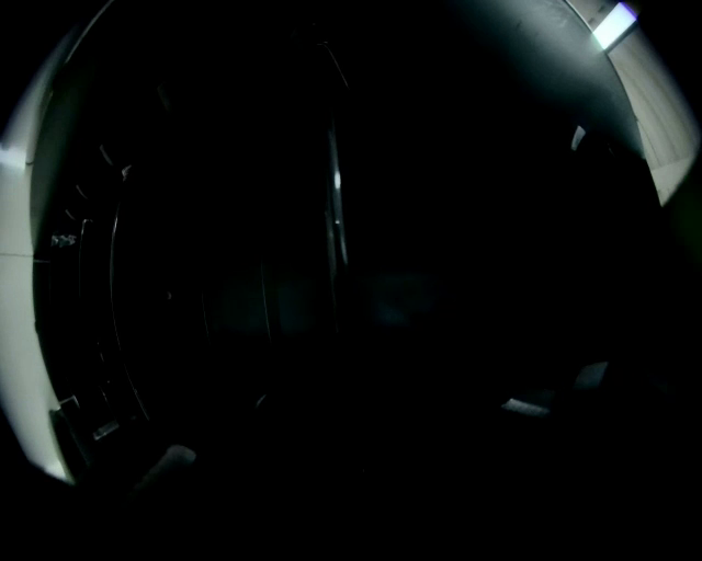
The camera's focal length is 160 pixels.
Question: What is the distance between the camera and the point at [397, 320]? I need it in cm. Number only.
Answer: 26.6

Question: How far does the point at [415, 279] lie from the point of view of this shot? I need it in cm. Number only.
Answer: 26.8

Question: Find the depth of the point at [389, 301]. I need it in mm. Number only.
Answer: 267

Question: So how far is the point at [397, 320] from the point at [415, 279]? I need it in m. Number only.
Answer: 0.074

